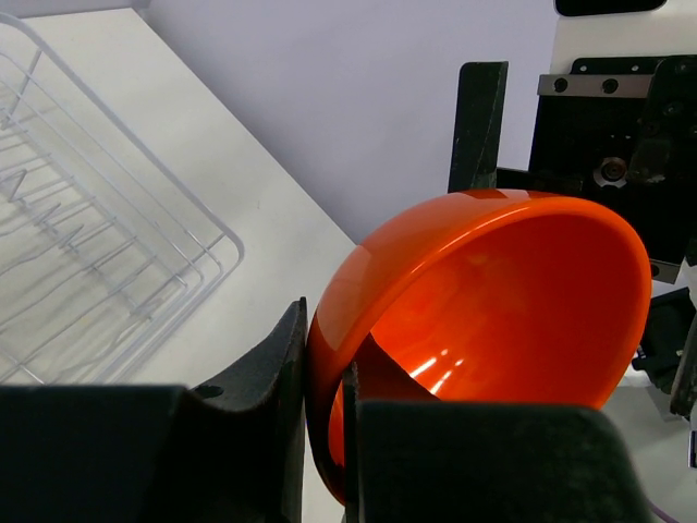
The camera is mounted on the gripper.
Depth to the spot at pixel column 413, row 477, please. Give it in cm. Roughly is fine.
About 3 centimeters

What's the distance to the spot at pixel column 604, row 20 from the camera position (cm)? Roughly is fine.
About 19 centimeters

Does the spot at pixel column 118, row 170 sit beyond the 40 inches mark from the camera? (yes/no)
No

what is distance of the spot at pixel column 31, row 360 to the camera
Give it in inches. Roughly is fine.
About 15 inches

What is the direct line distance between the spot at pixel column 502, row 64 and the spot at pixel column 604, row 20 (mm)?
About 48 millimeters

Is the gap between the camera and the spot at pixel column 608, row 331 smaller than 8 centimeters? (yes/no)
No

